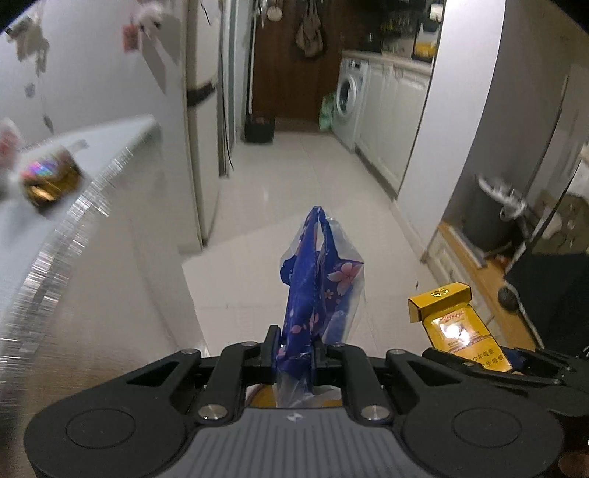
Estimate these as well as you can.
Query: Compute the norm of the vector from the glittery-edged white table near 92,191 to the dark grey bin near 486,217. Give it in centimeters. Answer in JSON.
Result: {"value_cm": 119.9}
Query: Compute the norm of the vector from pixel 356,396 to pixel 456,341. Give it in centimeters. Answer in JSON.
Result: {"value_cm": 14.6}
Query: Compute the norm of the vector from pixel 457,147 to pixel 515,215. Give it in centimeters. Answer in JSON.
Result: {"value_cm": 37.7}
Query: Compute the norm of the vector from pixel 189,77 to pixel 333,96. Give it in centimeters. Answer in JSON.
Result: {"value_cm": 213.2}
Query: Between the dark grey bin near 486,217 and the glittery-edged white table near 92,191, which is nearer the lens? Answer in JSON.
Result: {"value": "glittery-edged white table"}
Query: depth from camera for pixel 333,96
Give it in centimeters. Answer in JSON.
Result: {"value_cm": 235.4}
Query: Where along the depth axis is pixel 189,77, counting from the camera? Give it in centimeters. Answer in JSON.
Result: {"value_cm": 68.6}
Query: Tell me if pixel 456,341 is farther away than pixel 281,149. Answer in JSON.
Result: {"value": false}
